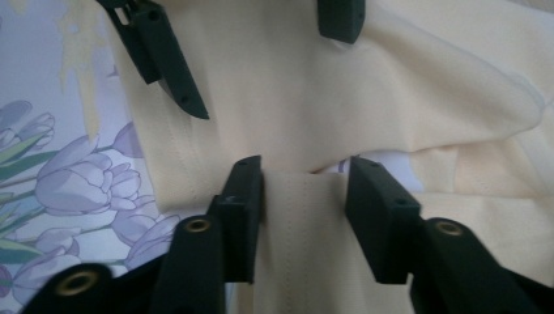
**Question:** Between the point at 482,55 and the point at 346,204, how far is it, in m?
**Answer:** 0.141 metres

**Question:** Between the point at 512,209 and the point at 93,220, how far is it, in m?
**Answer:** 0.172 metres

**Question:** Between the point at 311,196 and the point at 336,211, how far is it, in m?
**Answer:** 0.010 metres

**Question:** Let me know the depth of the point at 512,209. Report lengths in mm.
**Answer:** 124 millimetres

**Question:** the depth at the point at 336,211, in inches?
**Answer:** 3.7 inches

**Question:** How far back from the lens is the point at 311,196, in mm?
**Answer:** 92 millimetres

